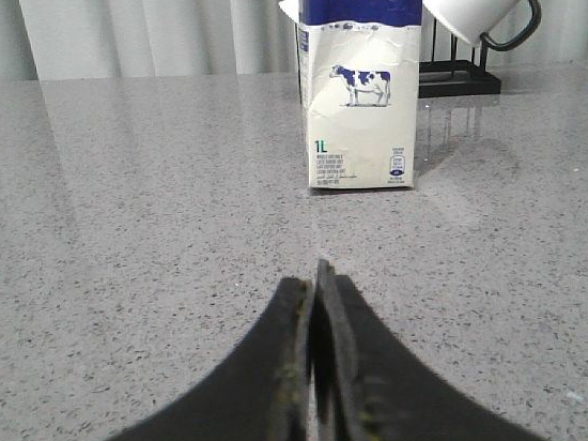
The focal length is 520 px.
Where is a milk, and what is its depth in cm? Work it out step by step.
Location: (360, 1)
Opposite edges: (300, 69), (419, 73)
Span in pixels = √((419 − 300)² + (73 − 69)²) = 119 px
Actual span ≈ 7.5 cm
Distance from the camera = focal length × actual span / span in pixels = 520 × 7.5 / 119 = 32.8 cm
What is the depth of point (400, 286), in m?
0.261
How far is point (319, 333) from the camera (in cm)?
10.9
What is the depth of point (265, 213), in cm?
34.3
